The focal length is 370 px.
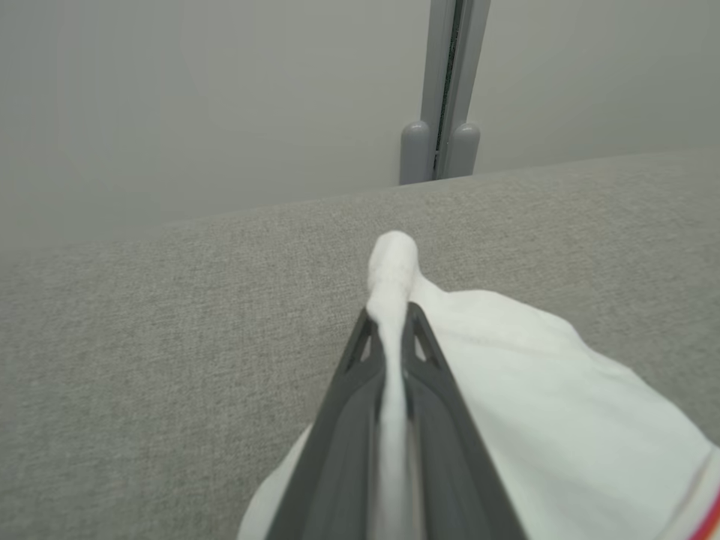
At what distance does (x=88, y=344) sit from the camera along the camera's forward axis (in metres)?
0.139

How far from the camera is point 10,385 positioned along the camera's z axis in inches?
5.09

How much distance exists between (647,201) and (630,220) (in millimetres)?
28

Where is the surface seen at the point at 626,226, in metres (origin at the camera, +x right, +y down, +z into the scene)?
(0.136, -0.023, 0.174)

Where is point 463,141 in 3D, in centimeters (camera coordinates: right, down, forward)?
(13.7, -17.1, 48.2)

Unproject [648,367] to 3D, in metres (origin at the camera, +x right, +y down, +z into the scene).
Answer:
(0.104, 0.035, 0.119)

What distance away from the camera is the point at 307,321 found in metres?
0.141

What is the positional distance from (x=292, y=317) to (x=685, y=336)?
6.03 inches

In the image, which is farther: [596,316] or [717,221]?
[717,221]

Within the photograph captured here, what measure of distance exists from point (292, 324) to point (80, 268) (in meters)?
0.102

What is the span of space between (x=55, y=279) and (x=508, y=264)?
194 mm

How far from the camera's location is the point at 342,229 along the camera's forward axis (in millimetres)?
181

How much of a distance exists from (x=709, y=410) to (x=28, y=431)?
0.221m

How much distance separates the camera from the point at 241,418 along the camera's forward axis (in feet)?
0.381

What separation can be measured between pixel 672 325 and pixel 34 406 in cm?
23.0

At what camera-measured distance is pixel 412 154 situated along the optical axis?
497mm

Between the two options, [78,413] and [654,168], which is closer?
[78,413]

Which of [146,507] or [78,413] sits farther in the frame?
[78,413]

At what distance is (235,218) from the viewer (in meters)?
0.191

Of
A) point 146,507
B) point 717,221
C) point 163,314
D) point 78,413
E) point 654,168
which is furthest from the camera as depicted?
point 654,168

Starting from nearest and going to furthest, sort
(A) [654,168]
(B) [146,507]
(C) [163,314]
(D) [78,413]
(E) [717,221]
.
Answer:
(B) [146,507] < (D) [78,413] < (C) [163,314] < (E) [717,221] < (A) [654,168]

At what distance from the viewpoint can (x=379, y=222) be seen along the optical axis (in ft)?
0.602

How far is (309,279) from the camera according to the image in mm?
157
